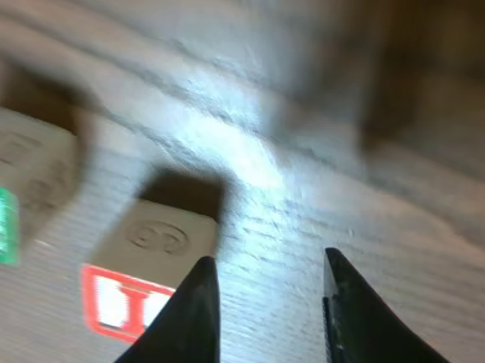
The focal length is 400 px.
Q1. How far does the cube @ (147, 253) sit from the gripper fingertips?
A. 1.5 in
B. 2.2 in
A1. A.

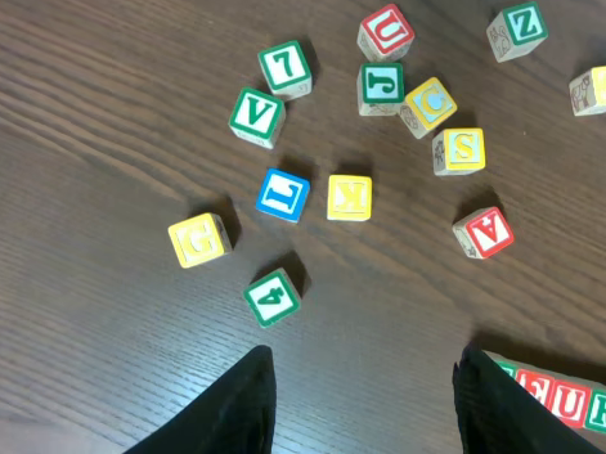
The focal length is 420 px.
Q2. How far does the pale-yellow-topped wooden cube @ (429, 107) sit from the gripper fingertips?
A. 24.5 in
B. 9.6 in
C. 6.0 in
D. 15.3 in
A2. B.

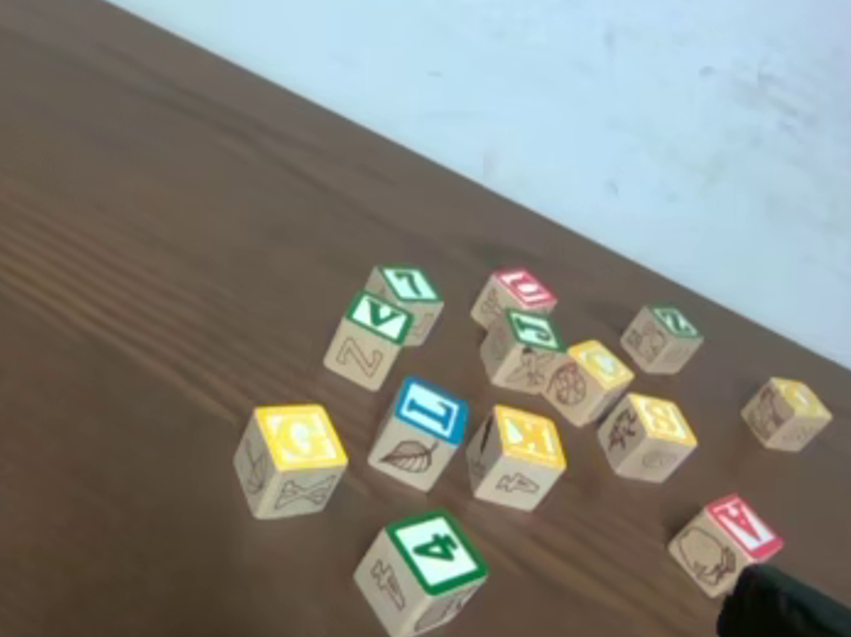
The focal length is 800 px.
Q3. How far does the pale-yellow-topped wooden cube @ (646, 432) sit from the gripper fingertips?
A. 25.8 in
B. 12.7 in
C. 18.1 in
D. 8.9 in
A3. B.

